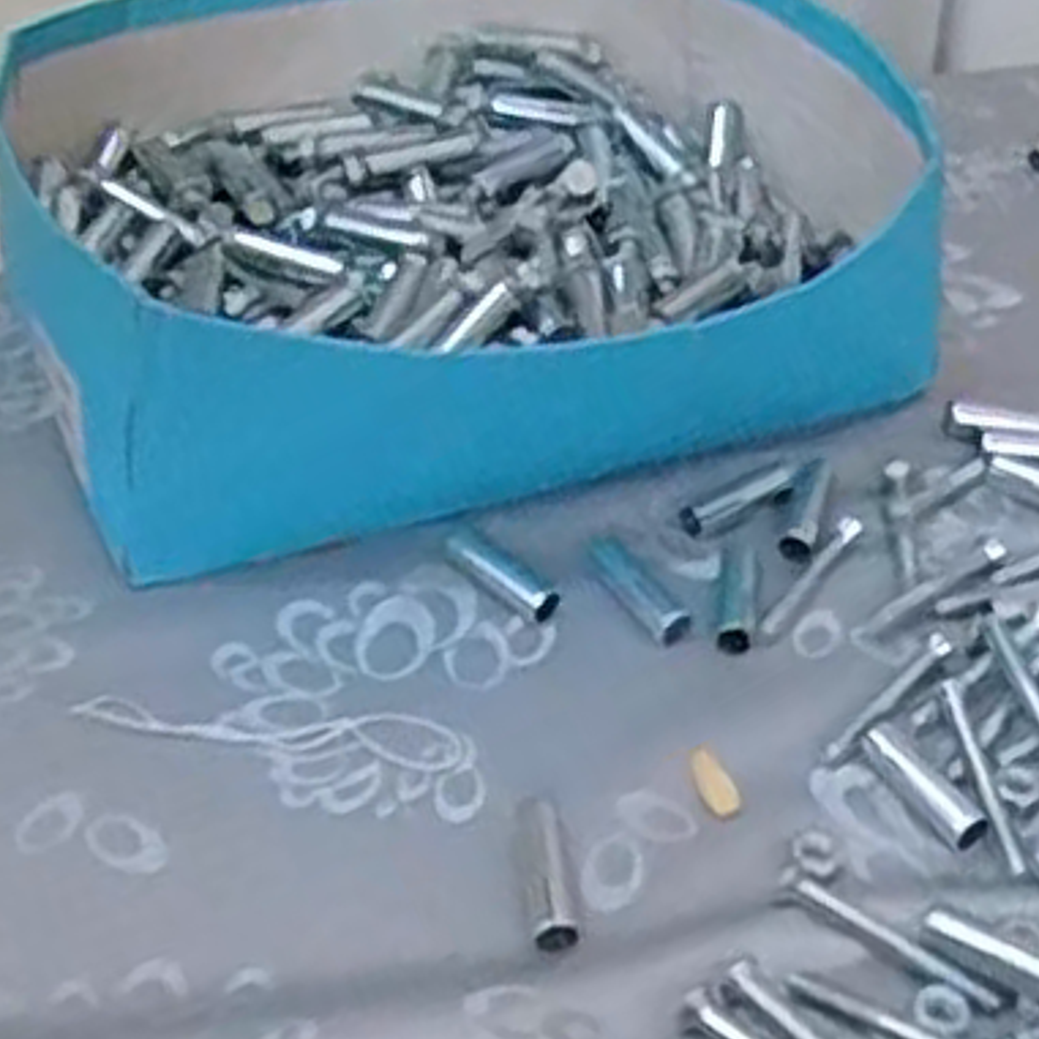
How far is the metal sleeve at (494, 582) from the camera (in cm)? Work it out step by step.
Edges: (445, 538), (556, 613)
Real size ≈ 4.0 cm
Apparent size = √((556 - 445)² + (613 - 538)²) = 134 px
Focal length ≈ 1740 px
Distance = focal length × real size / apparent size = 1740 × 4.0 / 134 = 51.9 cm
